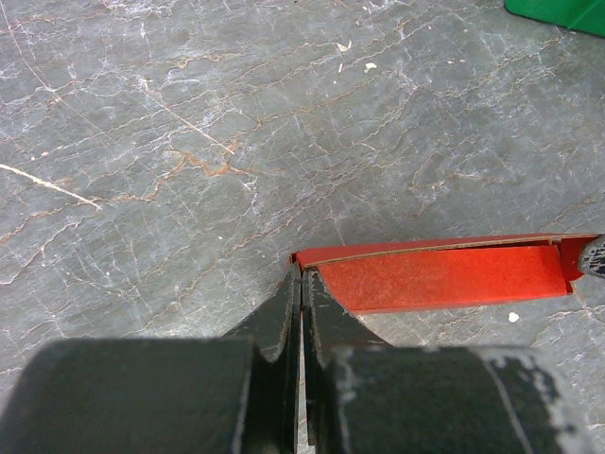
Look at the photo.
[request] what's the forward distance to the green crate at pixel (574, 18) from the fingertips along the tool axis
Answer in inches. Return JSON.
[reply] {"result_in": 9.1}
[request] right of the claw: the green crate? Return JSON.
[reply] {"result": true}
